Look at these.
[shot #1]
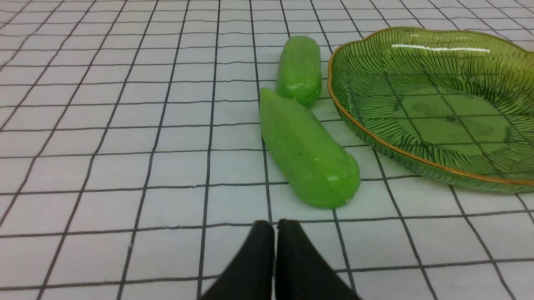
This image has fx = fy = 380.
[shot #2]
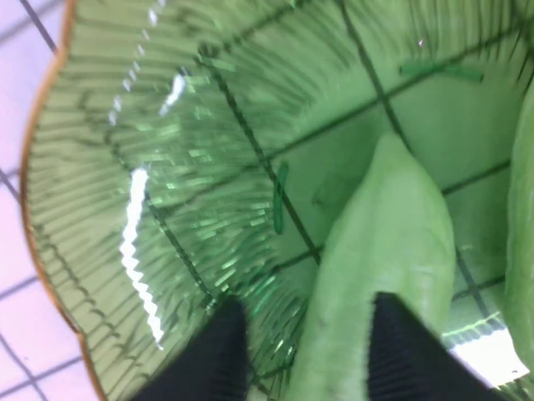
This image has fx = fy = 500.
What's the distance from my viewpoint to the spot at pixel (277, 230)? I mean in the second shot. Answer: 0.185 meters
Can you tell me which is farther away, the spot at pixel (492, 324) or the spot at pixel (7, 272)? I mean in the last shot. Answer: the spot at pixel (7, 272)
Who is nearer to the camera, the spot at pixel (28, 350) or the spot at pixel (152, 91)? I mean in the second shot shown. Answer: the spot at pixel (152, 91)
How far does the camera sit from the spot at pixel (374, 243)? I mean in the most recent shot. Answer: 0.151 meters
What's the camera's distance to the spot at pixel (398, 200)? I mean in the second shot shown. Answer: 0.150 meters
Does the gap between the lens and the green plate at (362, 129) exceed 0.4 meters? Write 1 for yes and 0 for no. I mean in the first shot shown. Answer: 0
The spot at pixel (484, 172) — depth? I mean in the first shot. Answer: 0.310 meters
